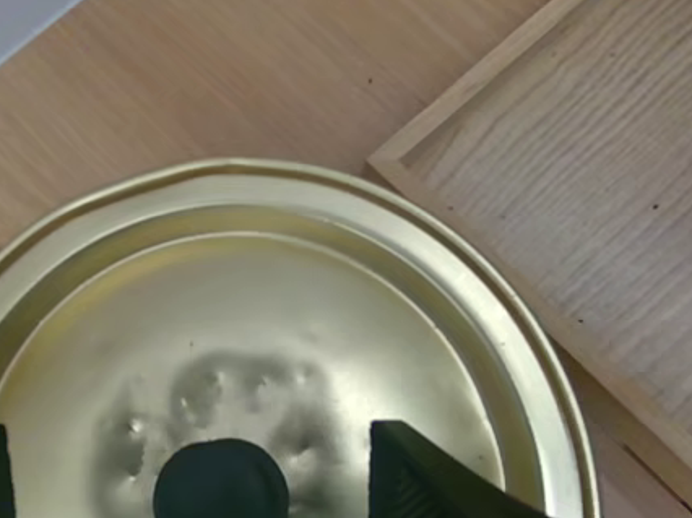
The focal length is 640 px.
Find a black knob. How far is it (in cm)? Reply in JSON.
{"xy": [221, 499], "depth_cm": 12.9}
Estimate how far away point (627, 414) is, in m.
0.197
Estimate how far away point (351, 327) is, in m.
0.157
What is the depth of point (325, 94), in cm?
25.5
